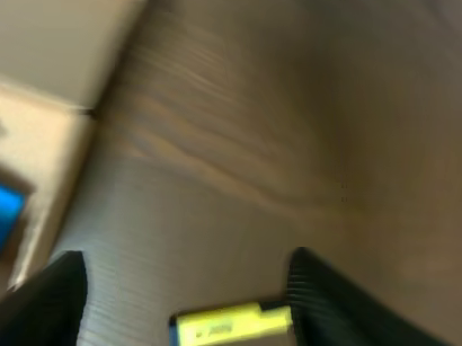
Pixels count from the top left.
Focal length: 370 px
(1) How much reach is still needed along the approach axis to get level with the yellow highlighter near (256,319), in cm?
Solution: Close to 16.7 centimetres.
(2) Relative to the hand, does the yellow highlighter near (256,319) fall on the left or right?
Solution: The answer is right.
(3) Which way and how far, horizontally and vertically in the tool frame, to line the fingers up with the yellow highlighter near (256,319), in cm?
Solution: You'd move 6.6 centimetres right and 21.9 centimetres down.
